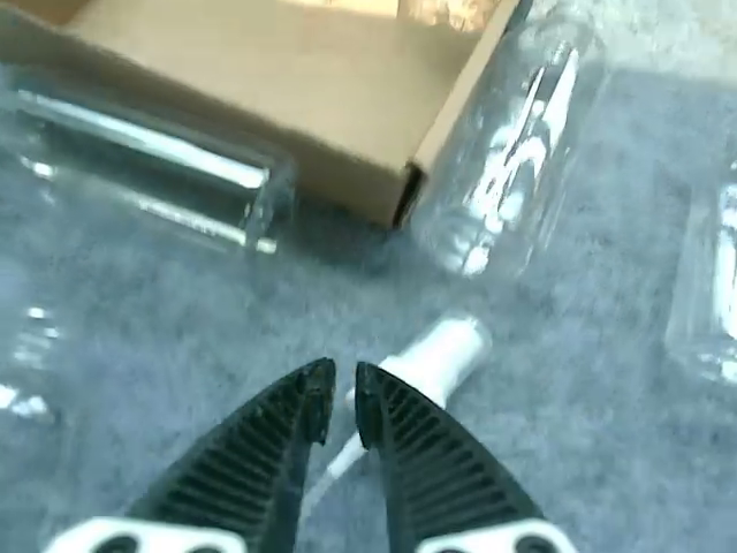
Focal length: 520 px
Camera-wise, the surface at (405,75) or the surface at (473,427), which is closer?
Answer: surface at (473,427)
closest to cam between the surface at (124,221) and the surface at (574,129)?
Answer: surface at (124,221)
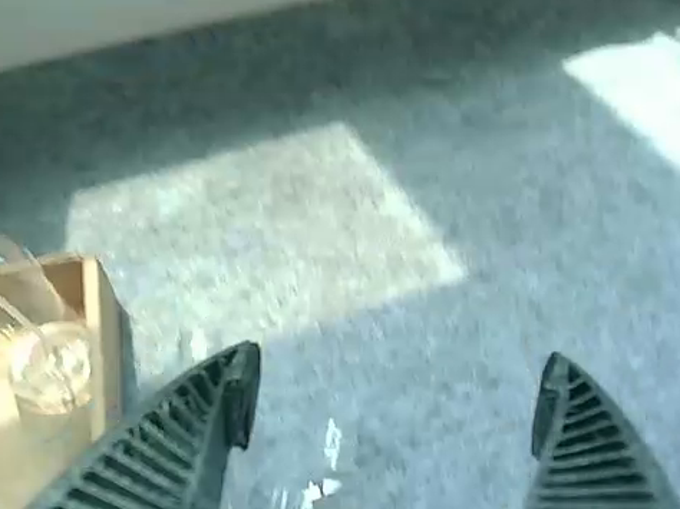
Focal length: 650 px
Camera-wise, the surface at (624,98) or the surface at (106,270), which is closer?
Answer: surface at (106,270)
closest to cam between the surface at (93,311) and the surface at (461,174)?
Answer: surface at (93,311)
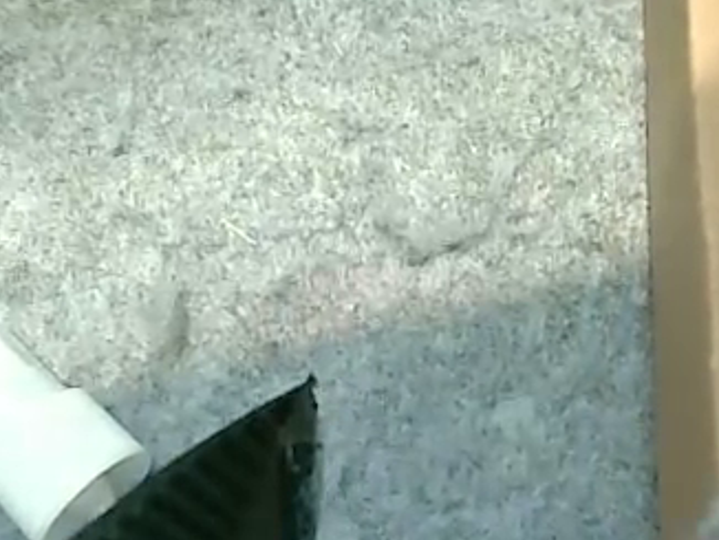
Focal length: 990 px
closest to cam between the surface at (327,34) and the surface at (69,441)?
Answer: surface at (69,441)
